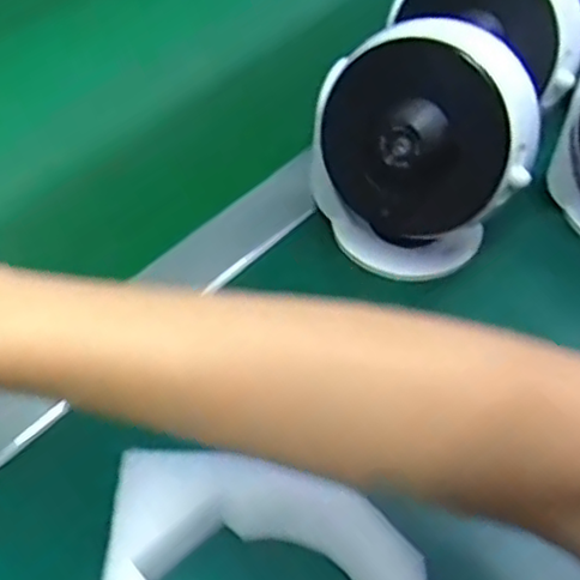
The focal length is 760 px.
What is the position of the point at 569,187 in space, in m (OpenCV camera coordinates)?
(0.163, -0.060, 0.448)

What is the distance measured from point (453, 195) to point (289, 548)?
0.590 feet

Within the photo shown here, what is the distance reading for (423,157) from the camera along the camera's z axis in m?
0.366

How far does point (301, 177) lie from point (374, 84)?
0.285ft

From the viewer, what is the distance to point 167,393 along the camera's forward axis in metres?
0.239

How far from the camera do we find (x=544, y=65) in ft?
1.367

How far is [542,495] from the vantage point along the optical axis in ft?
0.733

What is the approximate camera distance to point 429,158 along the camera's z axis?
366 millimetres

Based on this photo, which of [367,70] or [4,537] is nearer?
[4,537]

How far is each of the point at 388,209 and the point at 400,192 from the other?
1.5 centimetres

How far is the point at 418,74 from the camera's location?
14.38 inches

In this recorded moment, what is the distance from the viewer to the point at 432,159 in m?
0.366

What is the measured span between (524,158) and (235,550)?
8.83 inches

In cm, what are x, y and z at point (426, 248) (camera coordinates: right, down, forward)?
(7.5, -2.3, 42.1)

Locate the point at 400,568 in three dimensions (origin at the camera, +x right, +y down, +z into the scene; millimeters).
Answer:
(42, 106, 289)

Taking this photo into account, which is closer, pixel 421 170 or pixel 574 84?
pixel 421 170

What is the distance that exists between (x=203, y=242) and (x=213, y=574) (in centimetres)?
23.5

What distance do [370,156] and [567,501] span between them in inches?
8.36

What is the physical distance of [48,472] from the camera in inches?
13.81

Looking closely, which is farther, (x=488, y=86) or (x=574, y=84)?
(x=574, y=84)

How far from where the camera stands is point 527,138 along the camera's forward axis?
14.55 inches
